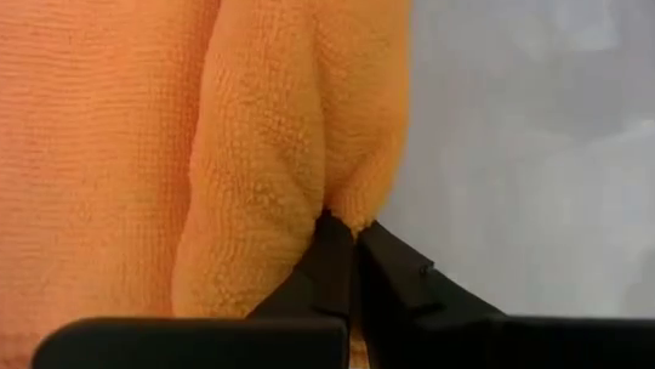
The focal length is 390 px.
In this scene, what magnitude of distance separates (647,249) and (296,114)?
12.8 cm

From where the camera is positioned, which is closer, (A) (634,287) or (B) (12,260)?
(B) (12,260)

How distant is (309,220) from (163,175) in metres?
0.04

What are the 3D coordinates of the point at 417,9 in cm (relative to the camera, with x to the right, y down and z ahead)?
(2.9, -5.6, 12.5)

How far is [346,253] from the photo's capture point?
0.271 feet

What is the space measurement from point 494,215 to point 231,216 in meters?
0.08

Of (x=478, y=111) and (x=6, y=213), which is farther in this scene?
(x=478, y=111)

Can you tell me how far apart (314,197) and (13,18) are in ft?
0.32

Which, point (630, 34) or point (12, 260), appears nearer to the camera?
point (12, 260)

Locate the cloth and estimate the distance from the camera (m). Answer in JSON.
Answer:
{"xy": [358, 193], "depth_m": 0.104}

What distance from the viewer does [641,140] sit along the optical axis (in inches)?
5.42

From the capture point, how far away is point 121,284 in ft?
0.34

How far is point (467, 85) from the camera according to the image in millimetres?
126

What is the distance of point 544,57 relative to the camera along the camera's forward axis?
0.13m

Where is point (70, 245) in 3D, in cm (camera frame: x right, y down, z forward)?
(-6.8, 1.6, 10.2)

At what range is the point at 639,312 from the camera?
0.436 ft

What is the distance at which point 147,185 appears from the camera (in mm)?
106

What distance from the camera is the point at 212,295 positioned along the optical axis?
0.09 meters
